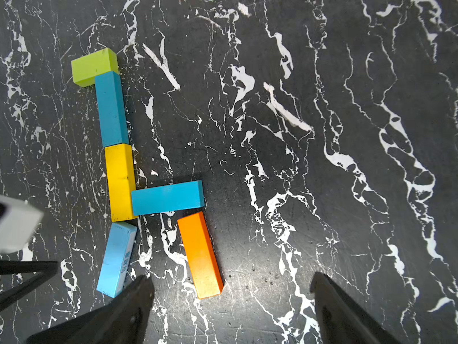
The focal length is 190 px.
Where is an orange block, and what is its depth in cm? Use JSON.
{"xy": [192, 225], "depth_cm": 22.5}
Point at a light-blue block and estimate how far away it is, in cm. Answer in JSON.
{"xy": [123, 231], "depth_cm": 24.3}
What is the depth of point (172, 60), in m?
0.249
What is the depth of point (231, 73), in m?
0.233
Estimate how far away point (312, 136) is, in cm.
21.4
